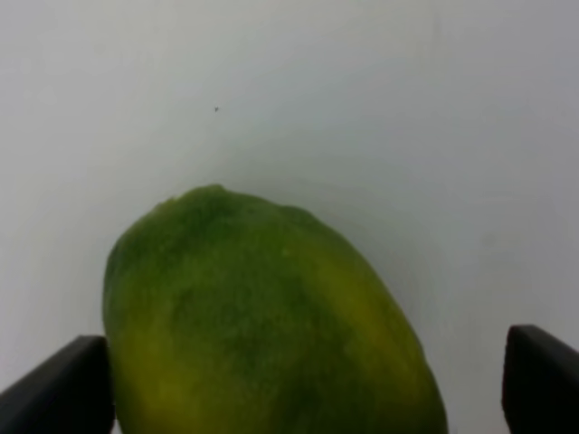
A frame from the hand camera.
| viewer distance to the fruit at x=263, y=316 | 3.7 inches |
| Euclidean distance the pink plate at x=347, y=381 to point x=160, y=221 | Can't see any pink plate |
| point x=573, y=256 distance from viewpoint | 6.3 inches |
